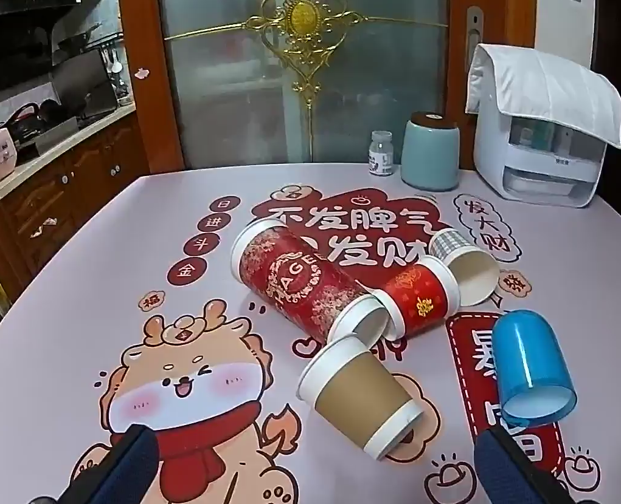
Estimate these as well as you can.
### Give an estimate of the distance between the surface at (69, 101) and the surface at (197, 88). Report lengths in mm. Roughly is fine. Use a full sentence.
The real-world distance between the surface at (69, 101) and the surface at (197, 88) is approximately 1679 millimeters.

### Give an estimate of the distance between the surface at (109, 150) and the surface at (432, 82). Report lengths in mm. Roughly is fine. Use a full sentence.
The real-world distance between the surface at (109, 150) and the surface at (432, 82) is approximately 1727 millimeters.

### Give an estimate of the distance between the surface at (488, 374) and the surface at (425, 155). Report lengths in mm. Roughly is fine. Use a full sentence.
The real-world distance between the surface at (488, 374) and the surface at (425, 155) is approximately 437 millimeters.

### i need the depth for the surface at (140, 314)
Report lengths in mm. Roughly is fine. Use a full sentence.
The camera depth at the surface at (140, 314) is 424 millimeters.

